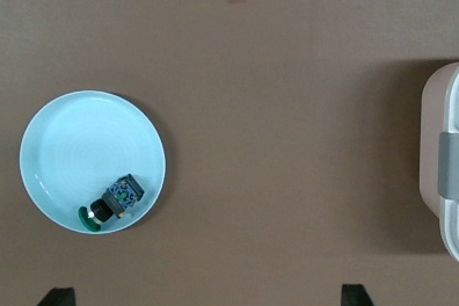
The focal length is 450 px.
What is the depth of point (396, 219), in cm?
59.0
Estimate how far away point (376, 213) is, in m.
0.59
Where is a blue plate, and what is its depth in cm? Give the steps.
Position in the image: (88, 139)
Opposite edges: (20, 162), (165, 162)
Span in pixels = 165 - 20 = 145 px
Real span ~ 18.7 cm
Distance = focal length * real span / span in pixels = 450 * 18.7 / 145 = 58.0 cm
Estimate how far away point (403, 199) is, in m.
0.59
